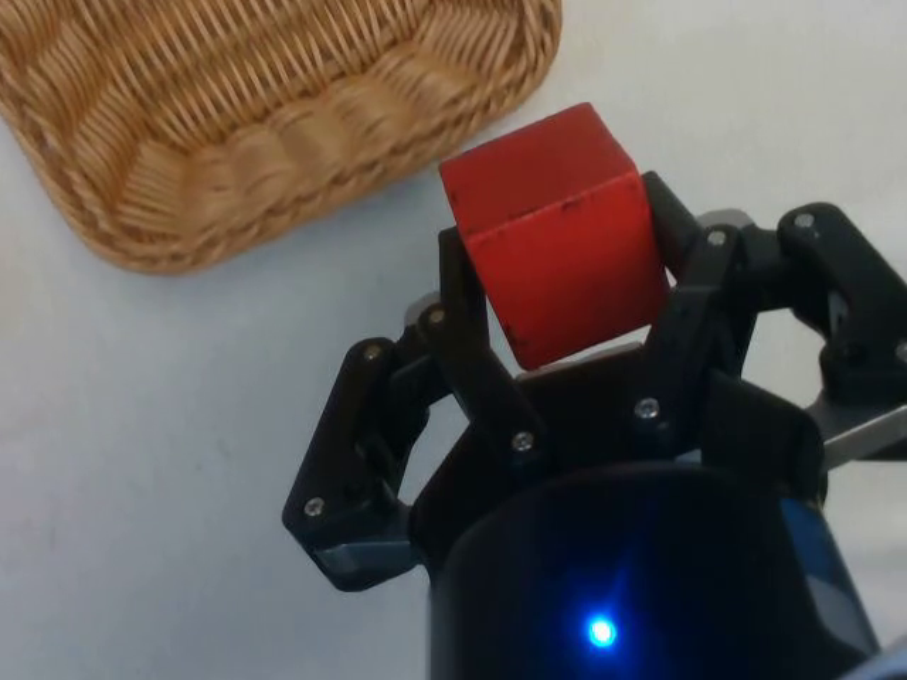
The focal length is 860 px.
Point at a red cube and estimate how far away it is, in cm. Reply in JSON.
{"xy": [549, 296], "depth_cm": 20.8}
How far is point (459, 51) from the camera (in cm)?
33.3
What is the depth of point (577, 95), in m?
0.38
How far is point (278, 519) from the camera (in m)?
0.46
